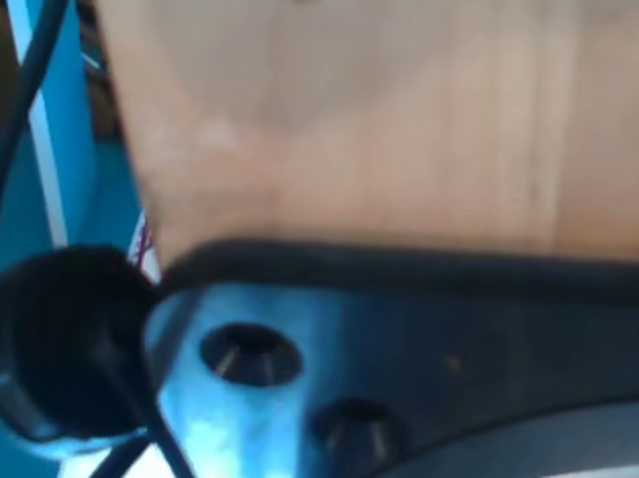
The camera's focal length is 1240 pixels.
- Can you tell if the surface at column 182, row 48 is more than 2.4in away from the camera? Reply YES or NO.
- YES
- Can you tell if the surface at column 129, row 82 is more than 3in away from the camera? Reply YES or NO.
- YES
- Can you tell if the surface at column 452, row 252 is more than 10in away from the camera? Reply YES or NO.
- NO
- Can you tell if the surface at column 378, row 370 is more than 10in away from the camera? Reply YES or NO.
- NO
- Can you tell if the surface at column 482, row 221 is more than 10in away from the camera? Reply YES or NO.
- NO
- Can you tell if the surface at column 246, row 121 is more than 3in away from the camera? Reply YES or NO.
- YES
